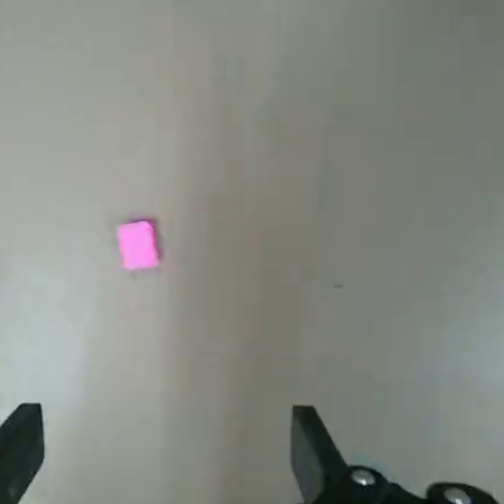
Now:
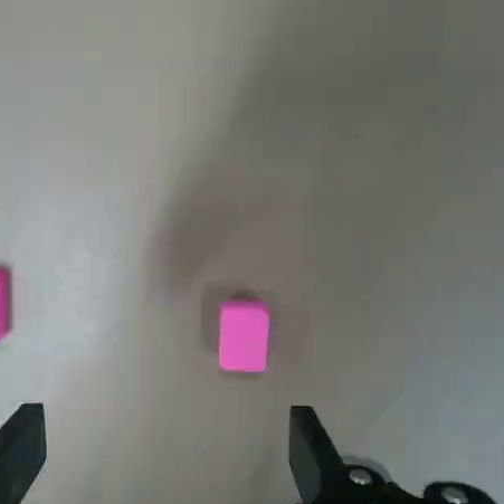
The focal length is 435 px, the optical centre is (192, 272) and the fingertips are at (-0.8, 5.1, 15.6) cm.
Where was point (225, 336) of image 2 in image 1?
[124, 245]
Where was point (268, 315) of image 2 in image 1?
[149, 225]
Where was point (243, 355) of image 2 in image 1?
[139, 256]
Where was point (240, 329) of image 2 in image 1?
[133, 238]
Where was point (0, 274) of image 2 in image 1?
out of view
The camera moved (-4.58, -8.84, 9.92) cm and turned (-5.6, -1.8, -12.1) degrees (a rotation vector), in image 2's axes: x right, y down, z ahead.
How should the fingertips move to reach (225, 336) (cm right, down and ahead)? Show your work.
Match in image 1: (124, 245)
Lens distortion: small
With the camera's turn undone = (124, 245) rotated by (5.6, 1.8, 12.1) degrees = (149, 190)
Disparity in y = 190 - 336 = -146 px
Pixels from centre = 190 - 272 = -82 px
Depth = (focal length * move down - pixels from centre * move ahead) / disparity = (435 * (-8.84) - (-82) * 9.92) / (-146) = (-3845.4 - (-813.44)) / (-146) = -3031.96 / (-146) = 20.8 cm
Right of the camera = (x - centre x) * depth / focal length = (225 - 192) * 20.8 / 435 = 1.6 cm
Down from the camera = (y - centre y) * depth / focal length = (336 - 272) * 20.8 / 435 = 3.1 cm
Offset = (right, down, depth) - fingertips = (1.6, 3.1, 20.8) - (-0.8, 5.1, 15.6) = (2.4, -2.0, 5.2) cm
Would the fingertips close on that exact spot? no
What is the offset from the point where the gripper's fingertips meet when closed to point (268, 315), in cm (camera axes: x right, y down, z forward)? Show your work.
Match in image 1: (149, 225)
Lens distortion: small
With the camera's turn undone = (149, 225) rotated by (5.6, 1.8, 12.1) degrees = (178, 175)
Disparity in y = 175 - 315 = -140 px
Pixels from centre = 175 - 272 = -97 px
Depth = (focal length * move down - pixels from centre * move ahead) / disparity = (435 * (-8.84) - (-97) * 9.92) / (-140) = (-3845.4 - (-962.24)) / (-140) = -2883.16 / (-140) = 20.6 cm
Right of the camera = (x - centre x) * depth / focal length = (268 - 192) * 20.6 / 435 = 3.6 cm
Down from the camera = (y - centre y) * depth / focal length = (315 - 272) * 20.6 / 435 = 2.0 cm
Offset = (right, down, depth) - fingertips = (3.6, 2.0, 20.6) - (-0.8, 5.1, 15.6) = (4.4, -3.1, 5.0) cm
Would the fingertips close on that exact spot? no
